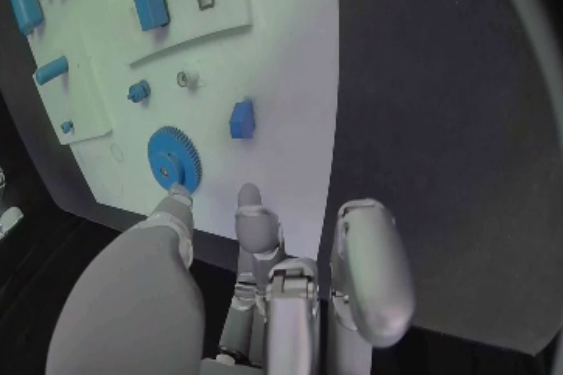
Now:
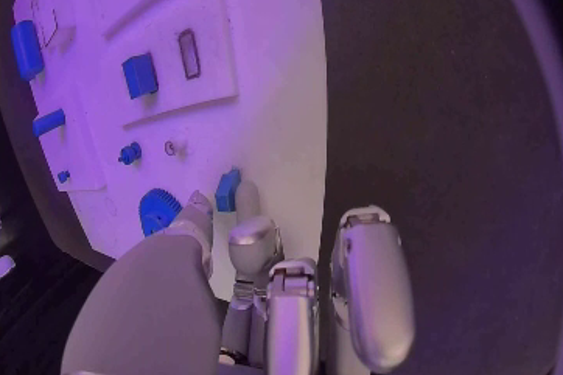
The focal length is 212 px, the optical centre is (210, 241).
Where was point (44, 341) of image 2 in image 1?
[50, 305]
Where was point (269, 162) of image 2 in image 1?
[283, 92]
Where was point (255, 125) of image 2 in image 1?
[269, 54]
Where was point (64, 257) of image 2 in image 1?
[66, 219]
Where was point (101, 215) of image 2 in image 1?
[106, 163]
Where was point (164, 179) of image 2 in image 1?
[174, 116]
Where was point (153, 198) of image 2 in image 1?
[162, 135]
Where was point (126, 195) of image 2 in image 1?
[134, 137]
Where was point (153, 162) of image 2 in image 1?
[163, 99]
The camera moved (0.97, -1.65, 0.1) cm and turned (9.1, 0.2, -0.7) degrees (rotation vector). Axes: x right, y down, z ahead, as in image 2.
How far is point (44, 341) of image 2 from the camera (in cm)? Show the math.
In image 1: (50, 305)
Lens distortion: too large to triangulate
Depth ~ 80.1 cm
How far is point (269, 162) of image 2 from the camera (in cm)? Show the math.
In image 1: (283, 92)
Lens distortion: too large to triangulate
Depth ~ 13.2 cm
